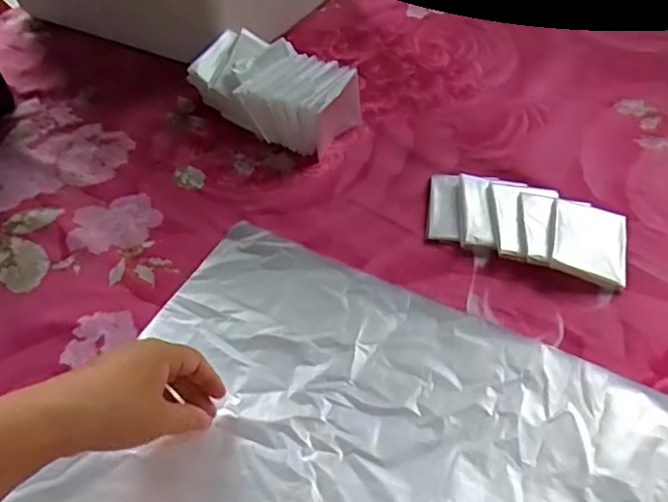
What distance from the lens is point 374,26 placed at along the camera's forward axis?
78.4 centimetres

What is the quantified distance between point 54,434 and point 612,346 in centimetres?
38.3

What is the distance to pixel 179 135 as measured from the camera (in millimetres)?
650

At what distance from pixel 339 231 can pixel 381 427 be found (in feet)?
0.639

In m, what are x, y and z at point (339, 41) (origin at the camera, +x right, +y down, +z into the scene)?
(0.007, -0.264, 0.761)

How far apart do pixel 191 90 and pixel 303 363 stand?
1.287ft

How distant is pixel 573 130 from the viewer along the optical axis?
627 millimetres

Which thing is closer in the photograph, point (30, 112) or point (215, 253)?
point (215, 253)

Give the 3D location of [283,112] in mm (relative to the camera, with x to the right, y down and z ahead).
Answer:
(-50, -137, 597)

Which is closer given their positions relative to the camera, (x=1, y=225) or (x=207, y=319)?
(x=207, y=319)

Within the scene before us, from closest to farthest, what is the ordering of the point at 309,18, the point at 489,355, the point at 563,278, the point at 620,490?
the point at 620,490 → the point at 489,355 → the point at 563,278 → the point at 309,18

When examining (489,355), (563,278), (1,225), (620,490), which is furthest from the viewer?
(1,225)

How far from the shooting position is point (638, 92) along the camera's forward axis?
65.4cm

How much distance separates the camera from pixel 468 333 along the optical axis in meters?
0.462

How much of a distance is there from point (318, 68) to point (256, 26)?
0.492ft

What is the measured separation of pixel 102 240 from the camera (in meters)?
0.561

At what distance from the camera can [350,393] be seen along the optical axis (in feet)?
1.445

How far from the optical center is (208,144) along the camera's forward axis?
639 millimetres

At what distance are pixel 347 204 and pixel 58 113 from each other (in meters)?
0.359

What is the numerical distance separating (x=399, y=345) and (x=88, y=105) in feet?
1.531

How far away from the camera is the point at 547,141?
621 mm

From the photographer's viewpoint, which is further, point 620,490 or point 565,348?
point 565,348

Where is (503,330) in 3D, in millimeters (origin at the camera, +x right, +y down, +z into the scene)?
(130, 61, 462)
